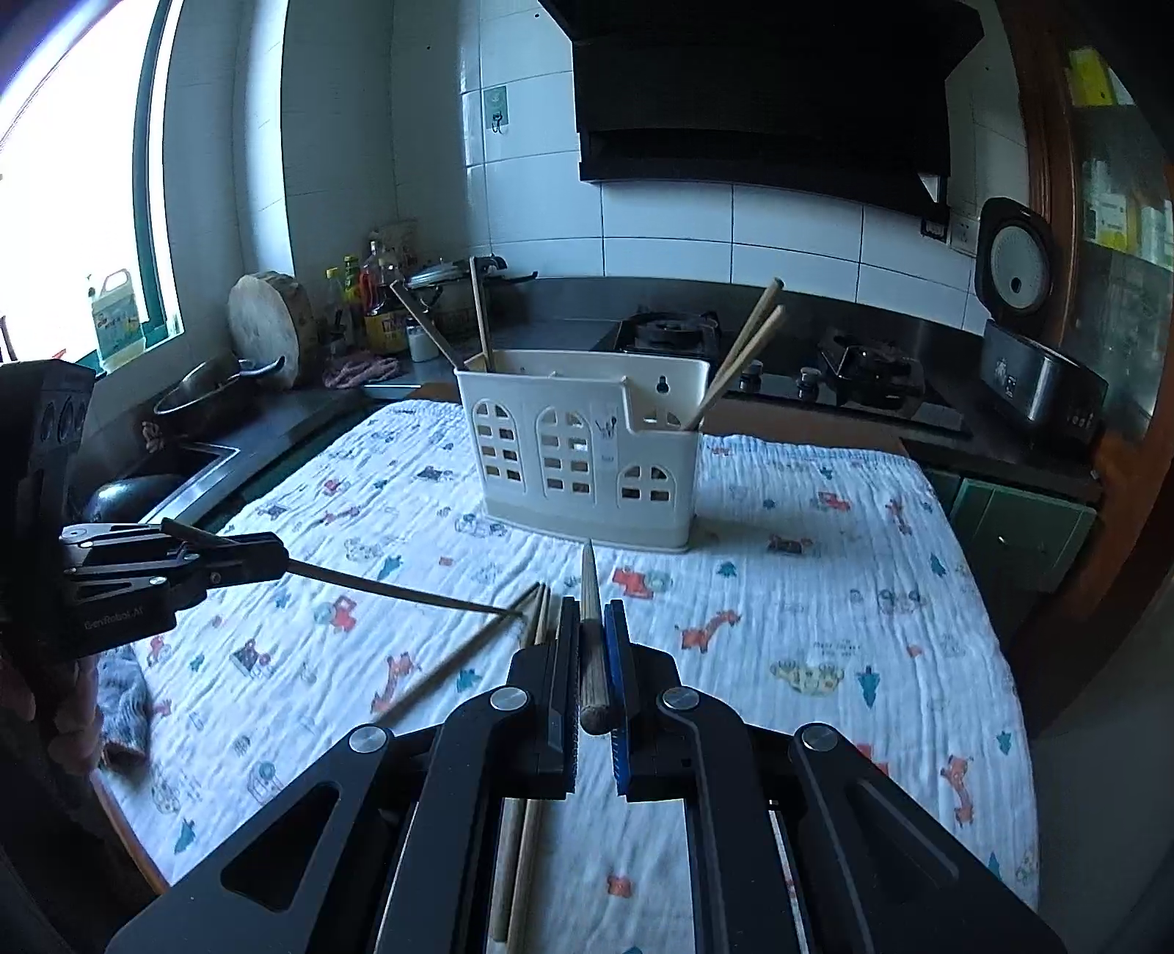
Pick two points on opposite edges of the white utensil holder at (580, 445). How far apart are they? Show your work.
Real size: about 15.5 cm
Opposite edges: (567, 536), (584, 352)
Size in the image = sqrt((584 - 567)^2 + (536 - 352)^2) = 185 px
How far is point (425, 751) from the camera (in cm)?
6.7
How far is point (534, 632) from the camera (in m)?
0.295
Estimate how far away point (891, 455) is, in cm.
47.3
